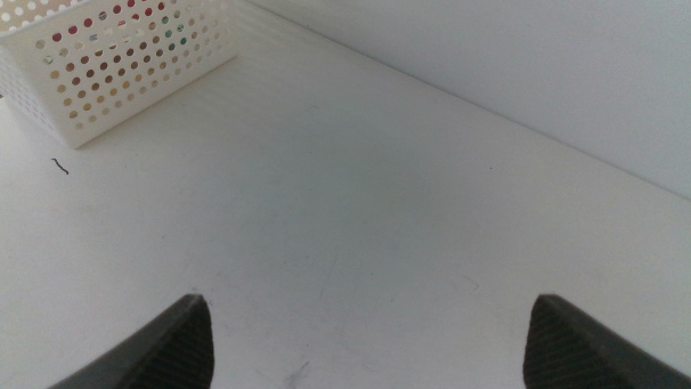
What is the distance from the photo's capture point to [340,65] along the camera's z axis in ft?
2.134

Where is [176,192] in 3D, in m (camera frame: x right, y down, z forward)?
(-0.166, -0.002, 0.506)

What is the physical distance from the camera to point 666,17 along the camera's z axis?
418mm

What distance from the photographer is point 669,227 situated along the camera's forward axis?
0.494m

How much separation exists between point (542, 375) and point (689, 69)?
429 mm

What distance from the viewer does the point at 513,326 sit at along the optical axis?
0.421 metres

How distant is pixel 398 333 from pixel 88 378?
354 millimetres

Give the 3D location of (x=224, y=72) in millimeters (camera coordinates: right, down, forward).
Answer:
(-149, -150, 633)

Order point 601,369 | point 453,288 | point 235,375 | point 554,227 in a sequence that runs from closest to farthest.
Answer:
point 601,369 → point 235,375 → point 453,288 → point 554,227

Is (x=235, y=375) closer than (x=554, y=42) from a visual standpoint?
Yes

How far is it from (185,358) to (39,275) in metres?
0.414

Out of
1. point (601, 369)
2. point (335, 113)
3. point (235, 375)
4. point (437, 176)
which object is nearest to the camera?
point (601, 369)

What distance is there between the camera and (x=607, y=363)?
3.41 inches

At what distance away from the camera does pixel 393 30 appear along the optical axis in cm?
61.1

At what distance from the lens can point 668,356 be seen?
1.337 ft

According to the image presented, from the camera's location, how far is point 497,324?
0.422 m

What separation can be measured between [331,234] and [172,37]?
281mm

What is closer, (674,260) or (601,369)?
(601,369)

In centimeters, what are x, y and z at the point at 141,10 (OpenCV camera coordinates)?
(-19.9, -18.0, 50.6)

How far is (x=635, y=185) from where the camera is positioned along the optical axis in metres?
0.529

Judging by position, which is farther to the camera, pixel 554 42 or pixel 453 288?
pixel 554 42

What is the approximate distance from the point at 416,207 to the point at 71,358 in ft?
1.051

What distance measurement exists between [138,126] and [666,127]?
527mm
